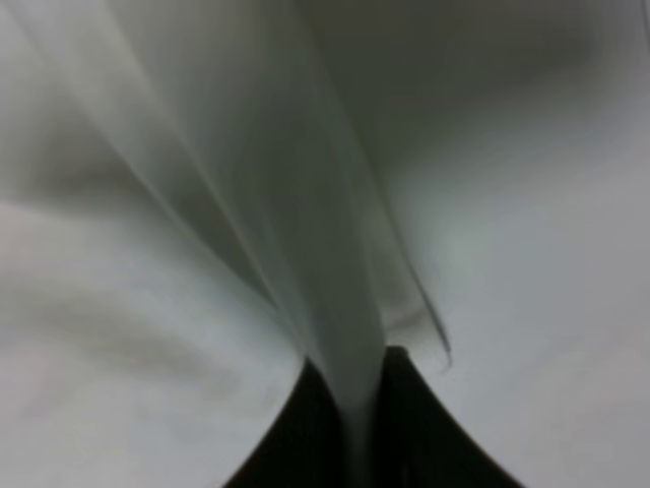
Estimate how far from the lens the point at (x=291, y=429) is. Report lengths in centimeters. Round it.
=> 9 centimeters
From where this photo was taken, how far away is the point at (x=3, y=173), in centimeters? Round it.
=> 12 centimeters
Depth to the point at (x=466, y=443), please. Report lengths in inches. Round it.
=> 3 inches
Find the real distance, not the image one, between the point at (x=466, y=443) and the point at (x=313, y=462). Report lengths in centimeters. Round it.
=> 2 centimeters
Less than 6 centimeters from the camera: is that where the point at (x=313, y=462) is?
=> no
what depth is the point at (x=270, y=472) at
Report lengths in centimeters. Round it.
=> 8 centimeters
